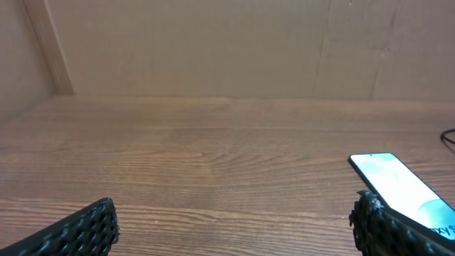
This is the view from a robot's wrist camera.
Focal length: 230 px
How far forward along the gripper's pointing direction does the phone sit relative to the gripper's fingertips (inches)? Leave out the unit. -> 7.5
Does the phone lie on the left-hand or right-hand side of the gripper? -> right
